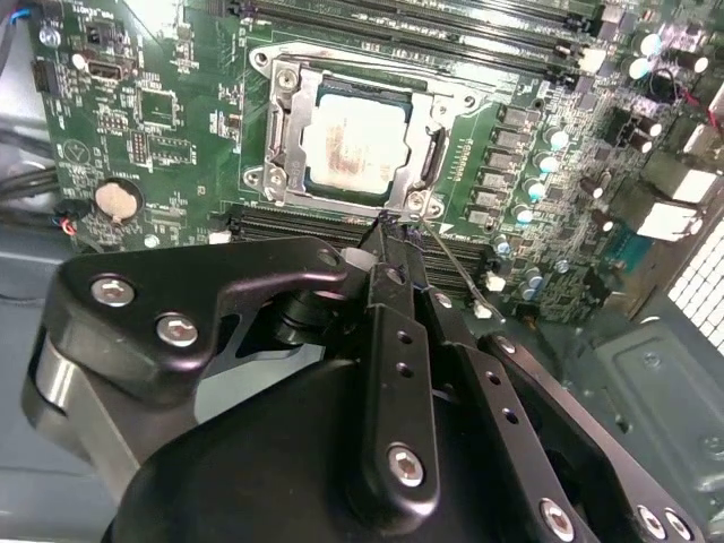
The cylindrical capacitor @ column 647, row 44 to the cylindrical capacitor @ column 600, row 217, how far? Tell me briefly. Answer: Best guess: 8.1 cm.
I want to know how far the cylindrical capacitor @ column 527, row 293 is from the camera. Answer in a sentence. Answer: Its depth is about 25.6 cm.
